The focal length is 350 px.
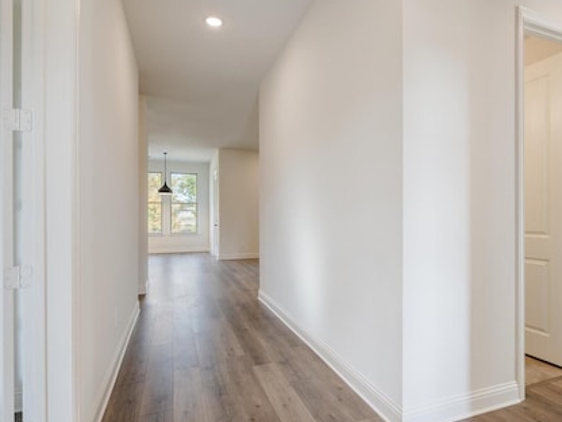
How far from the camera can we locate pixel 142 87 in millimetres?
5077

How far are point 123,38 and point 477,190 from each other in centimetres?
304

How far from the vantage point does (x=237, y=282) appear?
241 inches

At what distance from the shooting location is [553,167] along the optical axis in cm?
248

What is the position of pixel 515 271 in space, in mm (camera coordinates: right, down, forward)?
(1436, 369, 1990)

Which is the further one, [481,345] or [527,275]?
[527,275]

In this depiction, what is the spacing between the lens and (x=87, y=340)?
1785 mm

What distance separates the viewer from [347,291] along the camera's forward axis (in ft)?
7.74

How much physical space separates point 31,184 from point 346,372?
2.06 meters

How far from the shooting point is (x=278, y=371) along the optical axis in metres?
2.53

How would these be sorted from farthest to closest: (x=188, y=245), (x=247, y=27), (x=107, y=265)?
(x=188, y=245)
(x=247, y=27)
(x=107, y=265)

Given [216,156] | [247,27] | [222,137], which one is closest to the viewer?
[247,27]

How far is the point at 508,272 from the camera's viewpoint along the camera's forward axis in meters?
1.98

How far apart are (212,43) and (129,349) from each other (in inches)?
120

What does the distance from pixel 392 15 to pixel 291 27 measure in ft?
5.65

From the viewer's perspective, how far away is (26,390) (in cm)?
146

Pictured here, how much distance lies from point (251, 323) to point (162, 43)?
3052 mm

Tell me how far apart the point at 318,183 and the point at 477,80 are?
4.36 feet

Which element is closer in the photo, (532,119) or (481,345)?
(481,345)

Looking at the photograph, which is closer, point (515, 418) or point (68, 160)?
point (68, 160)

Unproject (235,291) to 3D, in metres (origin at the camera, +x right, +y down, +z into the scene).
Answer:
(-0.66, 1.25, 5.37)

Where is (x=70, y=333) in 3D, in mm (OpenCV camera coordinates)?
(-854, 508, 1491)

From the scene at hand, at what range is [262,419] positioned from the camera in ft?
6.29
